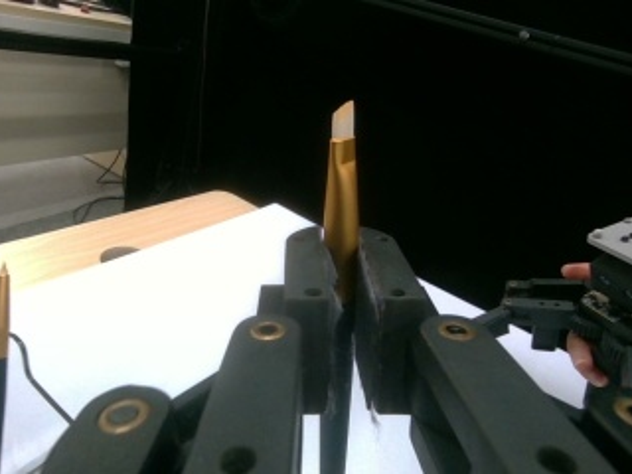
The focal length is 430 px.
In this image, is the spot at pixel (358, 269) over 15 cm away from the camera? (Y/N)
N
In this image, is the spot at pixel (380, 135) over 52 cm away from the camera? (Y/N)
Y
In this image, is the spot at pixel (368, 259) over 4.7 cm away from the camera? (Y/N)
Y
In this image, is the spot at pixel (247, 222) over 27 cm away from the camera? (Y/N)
Y
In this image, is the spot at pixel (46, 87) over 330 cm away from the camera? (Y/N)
N
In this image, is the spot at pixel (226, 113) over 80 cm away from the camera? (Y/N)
Y
